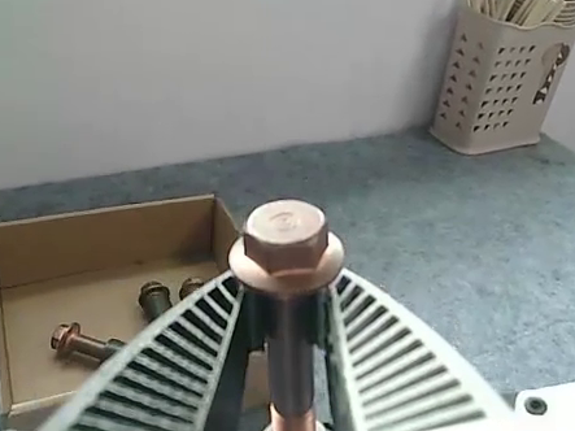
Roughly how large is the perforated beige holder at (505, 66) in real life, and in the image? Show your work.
Physical span ≈ 15.1 cm
Edge pixels: (487, 151), (518, 26)
Span in the image = sqrt((518 - 487)^2 + (151 - 26)^2) = 129 px
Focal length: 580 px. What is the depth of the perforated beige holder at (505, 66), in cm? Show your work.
Depth = focal length * physical span / span in the image = 580 * 15.1 / 129 = 67.9 cm
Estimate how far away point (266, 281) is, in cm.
10.8
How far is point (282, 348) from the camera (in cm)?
11.5
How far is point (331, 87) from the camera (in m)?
0.62
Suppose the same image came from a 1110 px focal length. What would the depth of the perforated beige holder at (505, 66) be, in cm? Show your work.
Depth = focal length * physical span / span in the image = 1110 * 15.1 / 129 = 129.9 cm
